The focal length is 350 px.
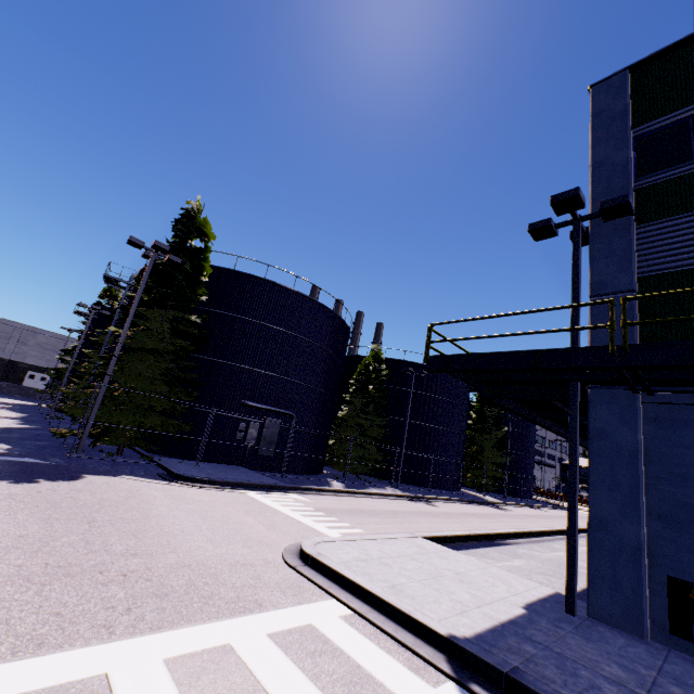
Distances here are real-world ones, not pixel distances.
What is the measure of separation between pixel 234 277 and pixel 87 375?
65.6 ft

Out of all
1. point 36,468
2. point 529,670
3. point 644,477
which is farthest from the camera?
point 36,468

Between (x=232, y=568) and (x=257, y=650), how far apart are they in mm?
2625

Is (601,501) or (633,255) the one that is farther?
(633,255)

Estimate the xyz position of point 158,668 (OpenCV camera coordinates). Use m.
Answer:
(-2.10, 3.59, 3.88)

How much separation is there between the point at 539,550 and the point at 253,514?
13.3 metres

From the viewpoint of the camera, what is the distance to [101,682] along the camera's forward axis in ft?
11.6

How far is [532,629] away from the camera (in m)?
6.17

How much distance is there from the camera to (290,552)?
27.1 feet

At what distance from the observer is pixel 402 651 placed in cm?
518

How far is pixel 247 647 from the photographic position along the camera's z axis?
4.54 meters

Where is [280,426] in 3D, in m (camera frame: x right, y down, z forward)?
(-4.33, 5.18, 22.55)

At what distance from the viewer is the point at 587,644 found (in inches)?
236

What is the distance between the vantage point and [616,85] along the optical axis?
1066 centimetres

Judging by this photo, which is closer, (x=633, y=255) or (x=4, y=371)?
(x=633, y=255)

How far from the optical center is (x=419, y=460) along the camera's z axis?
3469 centimetres

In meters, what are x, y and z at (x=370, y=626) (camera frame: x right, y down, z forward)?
(0.38, 4.60, 5.71)

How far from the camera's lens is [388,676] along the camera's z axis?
4535 mm

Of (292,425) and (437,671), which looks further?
(292,425)

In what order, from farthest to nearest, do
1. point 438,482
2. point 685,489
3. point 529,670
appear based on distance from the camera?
point 438,482 > point 685,489 > point 529,670

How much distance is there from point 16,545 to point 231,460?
1524cm

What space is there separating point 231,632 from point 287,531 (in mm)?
5579

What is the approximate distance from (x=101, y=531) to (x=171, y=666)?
477cm
